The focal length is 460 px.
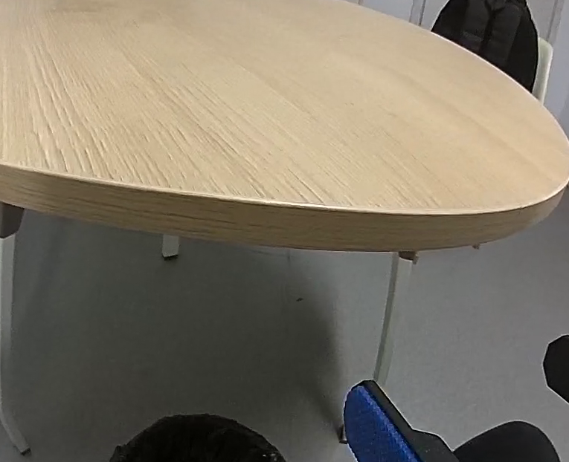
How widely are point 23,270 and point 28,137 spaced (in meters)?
0.986

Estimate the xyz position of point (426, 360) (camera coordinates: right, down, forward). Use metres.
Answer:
(0.376, 0.314, 1.099)

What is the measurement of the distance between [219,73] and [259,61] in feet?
0.179

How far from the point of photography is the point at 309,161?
0.738ft

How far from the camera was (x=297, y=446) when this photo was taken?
2.728 feet

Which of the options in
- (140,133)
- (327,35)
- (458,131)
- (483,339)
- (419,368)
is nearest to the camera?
(140,133)

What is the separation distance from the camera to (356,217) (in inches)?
7.84

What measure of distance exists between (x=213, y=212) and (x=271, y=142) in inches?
2.56

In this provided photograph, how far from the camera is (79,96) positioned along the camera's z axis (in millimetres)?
243

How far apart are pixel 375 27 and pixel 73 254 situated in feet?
3.019

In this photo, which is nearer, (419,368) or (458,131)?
(458,131)

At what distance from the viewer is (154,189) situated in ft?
0.586

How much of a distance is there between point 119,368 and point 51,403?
16.4 centimetres

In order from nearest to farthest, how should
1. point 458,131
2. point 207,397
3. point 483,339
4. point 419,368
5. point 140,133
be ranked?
point 140,133
point 458,131
point 207,397
point 419,368
point 483,339

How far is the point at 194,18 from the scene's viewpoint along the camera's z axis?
45.0 cm

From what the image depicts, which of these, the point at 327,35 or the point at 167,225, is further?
the point at 327,35

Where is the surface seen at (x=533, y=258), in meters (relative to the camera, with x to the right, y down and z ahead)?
(1.021, 0.083, 1.649)

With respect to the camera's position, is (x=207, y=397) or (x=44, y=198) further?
(x=207, y=397)

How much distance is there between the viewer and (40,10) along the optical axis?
17.10 inches

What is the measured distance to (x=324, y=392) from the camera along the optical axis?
0.954 meters

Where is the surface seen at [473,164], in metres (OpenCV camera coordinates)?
(0.124, -0.043, 0.276)

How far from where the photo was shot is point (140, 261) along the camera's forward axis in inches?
45.19

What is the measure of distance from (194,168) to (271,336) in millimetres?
892
